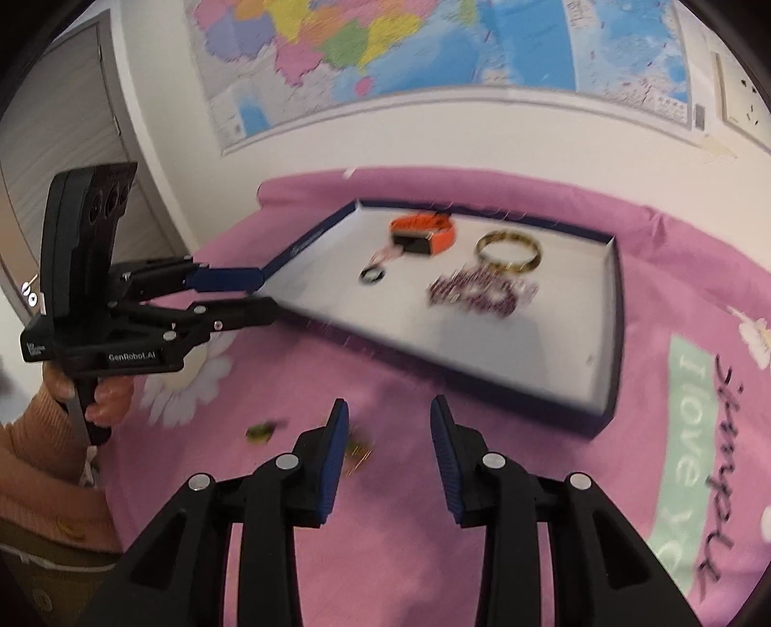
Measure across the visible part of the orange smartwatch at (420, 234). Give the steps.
Physical span ≈ 6.2 cm
Edge pixels: (390, 234), (455, 234)
Span in pixels = 455 - 390 = 65 px
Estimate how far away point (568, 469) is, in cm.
12.1
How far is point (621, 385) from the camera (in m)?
0.143
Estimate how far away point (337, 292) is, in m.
0.263
